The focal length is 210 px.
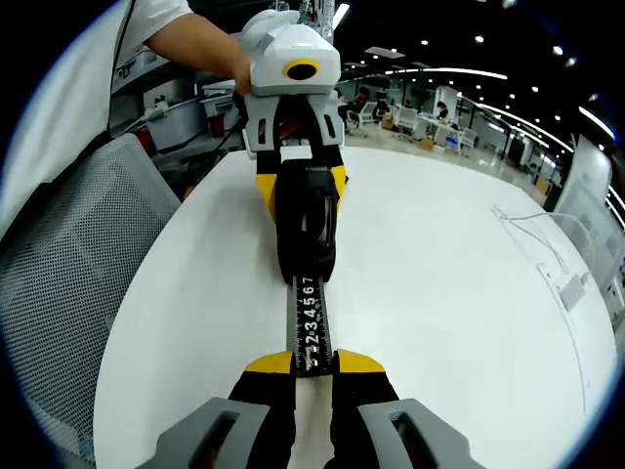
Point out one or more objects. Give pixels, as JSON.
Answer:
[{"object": "white sleeve", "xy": [137, 25]}]

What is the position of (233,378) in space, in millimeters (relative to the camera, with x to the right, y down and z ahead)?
(-53, 86, 110)

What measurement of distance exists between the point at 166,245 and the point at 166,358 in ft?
0.45

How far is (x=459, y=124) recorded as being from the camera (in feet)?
11.70

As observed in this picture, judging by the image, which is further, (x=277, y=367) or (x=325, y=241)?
(x=325, y=241)

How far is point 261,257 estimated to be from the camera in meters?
0.19

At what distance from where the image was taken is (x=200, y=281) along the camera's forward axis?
0.548 ft

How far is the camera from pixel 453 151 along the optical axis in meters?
3.29

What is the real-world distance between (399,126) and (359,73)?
2.01 metres

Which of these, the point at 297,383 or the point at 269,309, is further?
the point at 269,309

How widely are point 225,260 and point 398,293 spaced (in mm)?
163

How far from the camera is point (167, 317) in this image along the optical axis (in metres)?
0.14

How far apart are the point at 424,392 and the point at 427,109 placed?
5.96 meters

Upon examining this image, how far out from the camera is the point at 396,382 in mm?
111

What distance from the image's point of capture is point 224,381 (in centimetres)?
10.7

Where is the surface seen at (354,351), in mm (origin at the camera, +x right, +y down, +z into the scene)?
(28, 71, 129)

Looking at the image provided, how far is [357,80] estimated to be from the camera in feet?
12.65

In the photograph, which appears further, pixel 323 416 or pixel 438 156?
pixel 438 156
